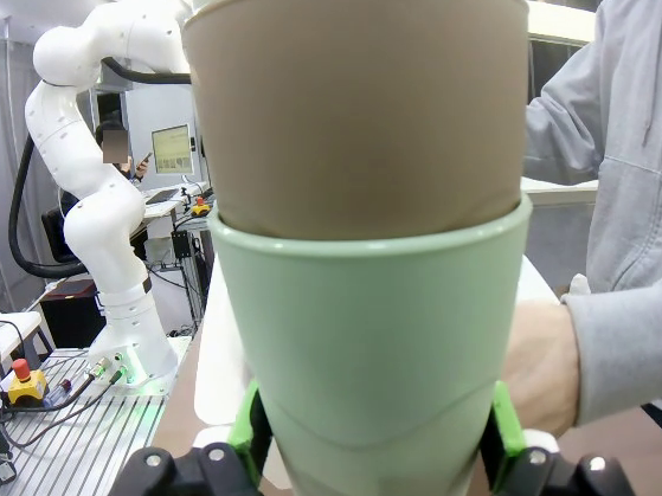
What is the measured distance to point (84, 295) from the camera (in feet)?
6.623

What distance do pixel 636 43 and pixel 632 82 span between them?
5.3 centimetres

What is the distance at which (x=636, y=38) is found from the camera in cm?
38.2

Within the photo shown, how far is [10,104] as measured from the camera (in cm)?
333.1

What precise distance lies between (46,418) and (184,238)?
177.9 centimetres

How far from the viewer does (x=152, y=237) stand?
2.484 metres

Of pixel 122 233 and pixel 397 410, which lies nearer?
pixel 397 410

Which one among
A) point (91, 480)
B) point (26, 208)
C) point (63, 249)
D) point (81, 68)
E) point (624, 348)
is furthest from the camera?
point (26, 208)

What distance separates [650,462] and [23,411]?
1082 millimetres

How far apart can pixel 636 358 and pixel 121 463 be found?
0.724 meters

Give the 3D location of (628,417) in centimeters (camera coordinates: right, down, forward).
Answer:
(36.0, 20.3, 39.5)

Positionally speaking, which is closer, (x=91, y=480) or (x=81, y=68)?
(x=91, y=480)

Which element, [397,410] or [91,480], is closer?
[397,410]

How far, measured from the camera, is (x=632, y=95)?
1.323ft

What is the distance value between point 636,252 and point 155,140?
3.371 metres

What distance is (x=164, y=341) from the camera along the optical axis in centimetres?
84.9

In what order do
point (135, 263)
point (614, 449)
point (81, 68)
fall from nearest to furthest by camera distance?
point (614, 449)
point (81, 68)
point (135, 263)

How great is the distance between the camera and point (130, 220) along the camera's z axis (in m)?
0.755

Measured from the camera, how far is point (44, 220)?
8.125ft

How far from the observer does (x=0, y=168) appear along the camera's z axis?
10.700ft

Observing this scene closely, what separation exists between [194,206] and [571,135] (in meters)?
2.186

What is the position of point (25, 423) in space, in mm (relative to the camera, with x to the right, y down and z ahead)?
(-645, 356, 669)

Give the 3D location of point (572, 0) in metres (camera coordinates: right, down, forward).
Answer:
(3.621, -3.839, 4.944)
